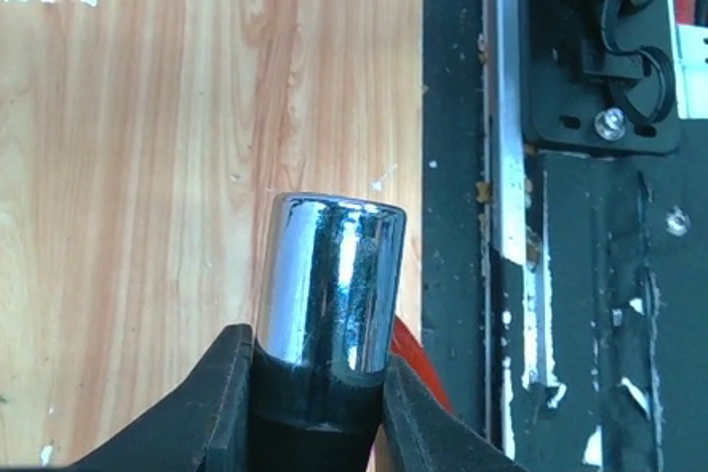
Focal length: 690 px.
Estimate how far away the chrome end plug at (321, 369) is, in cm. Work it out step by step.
Actual span ≈ 2.3 cm
Edges: (253, 361), (384, 377)
Span in the image = √((384 − 253)² + (377 − 361)²) = 132 px
Depth = focal length × actual span ÷ span in the image = 690 × 2.3 ÷ 132 = 12.0 cm
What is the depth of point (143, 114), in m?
0.284
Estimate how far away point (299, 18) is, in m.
0.304
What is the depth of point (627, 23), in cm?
31.2
